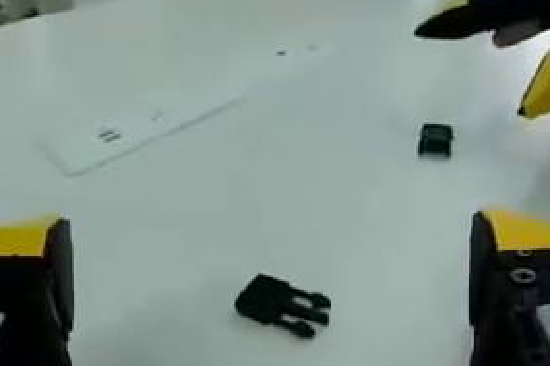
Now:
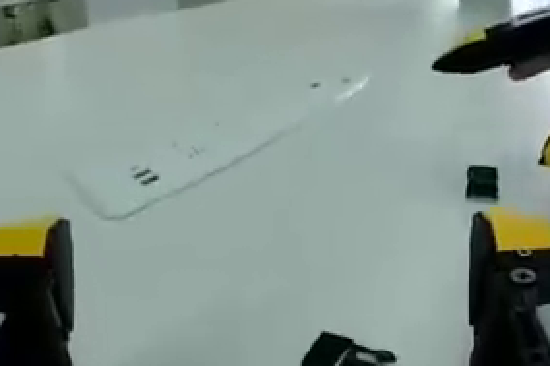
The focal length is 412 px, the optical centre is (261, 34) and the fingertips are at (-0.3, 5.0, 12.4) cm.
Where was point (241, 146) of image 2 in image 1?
[205, 107]
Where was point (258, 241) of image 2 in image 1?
[210, 191]
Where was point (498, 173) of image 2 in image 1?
[453, 131]
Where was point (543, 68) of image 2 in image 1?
[526, 35]
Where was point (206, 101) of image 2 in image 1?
[176, 70]
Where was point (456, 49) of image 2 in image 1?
[436, 16]
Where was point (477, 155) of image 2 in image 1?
[436, 117]
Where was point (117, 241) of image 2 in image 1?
[78, 197]
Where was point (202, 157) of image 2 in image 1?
[167, 118]
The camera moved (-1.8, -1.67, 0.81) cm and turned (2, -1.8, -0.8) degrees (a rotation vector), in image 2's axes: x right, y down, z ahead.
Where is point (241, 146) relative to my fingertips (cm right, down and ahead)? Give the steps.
Match in image 1: (205, 107)
Lens distortion: small
Without the rotation = (205, 107) rotated by (-2, 1.8, 0.8) degrees = (217, 121)
Parallax in y = 121 - 146 = -25 px
Pixels from centre = 121 - 34 = 87 px
Depth = (focal length * move down - pixels from centre * move ahead) / parallax = (412 * (-1.67) - 87 * 0.81) / (-25) = (-688.04 - 70.47) / (-25) = -758.51 / (-25) = 30.3 cm
Right of the camera: about -1.6 cm
Down from the camera: about 8.4 cm
From the fingertips = (right, down, depth) - fingertips = (-1.6, 8.4, 30.3) - (-0.3, 5.0, 12.4) = (-1.3, 3.4, 17.9) cm
Between the fingers? no
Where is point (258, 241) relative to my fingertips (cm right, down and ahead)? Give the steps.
Match in image 1: (210, 191)
Lens distortion: large, but it mostly cancels out here
Without the rotation = (210, 191) rotated by (-2, 1.8, 0.8) degrees = (220, 206)
Parallax in x = 220 - 258 = -38 px
Pixels from centre = 220 - 261 = -41 px
Depth = (focal length * move right - pixels from centre * move ahead) / parallax = (412 * (-1.8) - (-41) * 0.81) / (-38) = (-741.6 - (-33.21)) / (-38) = -708.39 / (-38) = 18.6 cm
Right of the camera: about -0.2 cm
Down from the camera: about 10.2 cm
From the fingertips = (right, down, depth) - fingertips = (-0.2, 10.2, 18.6) - (-0.3, 5.0, 12.4) = (0.1, 5.2, 6.2) cm
Between the fingers? no
